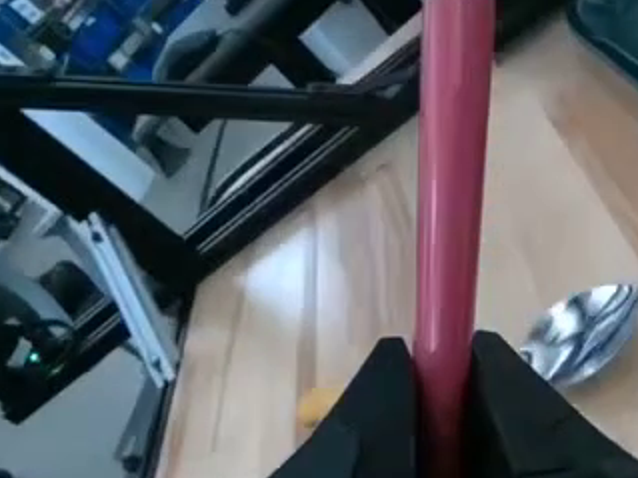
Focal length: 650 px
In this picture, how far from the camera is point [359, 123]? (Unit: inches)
18.7 inches
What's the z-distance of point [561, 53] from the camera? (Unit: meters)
0.392 meters
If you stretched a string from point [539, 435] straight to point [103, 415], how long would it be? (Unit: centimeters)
231.8 centimeters
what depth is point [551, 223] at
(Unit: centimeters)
30.4 centimeters
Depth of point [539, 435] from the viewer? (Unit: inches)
2.7 inches
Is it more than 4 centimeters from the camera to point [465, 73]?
Yes
